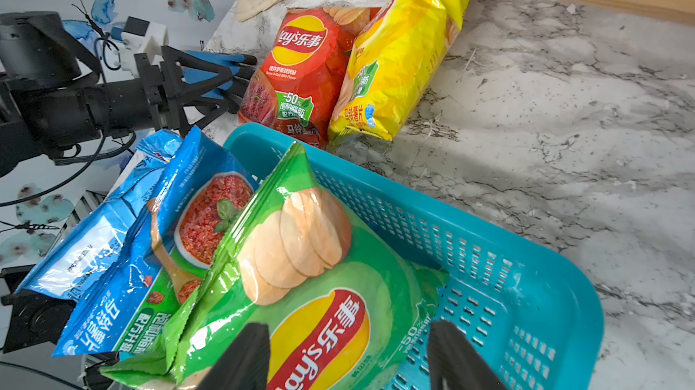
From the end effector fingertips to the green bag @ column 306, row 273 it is 3.1 inches.
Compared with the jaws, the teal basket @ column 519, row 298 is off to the right.
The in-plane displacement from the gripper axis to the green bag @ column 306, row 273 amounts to 0.8 inches left and 1.5 inches down.
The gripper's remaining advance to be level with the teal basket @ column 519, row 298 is 4.5 inches.
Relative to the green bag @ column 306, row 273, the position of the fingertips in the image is lower.
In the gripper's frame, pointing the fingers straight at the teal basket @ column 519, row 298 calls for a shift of 5.6 inches right and 4.3 inches down.
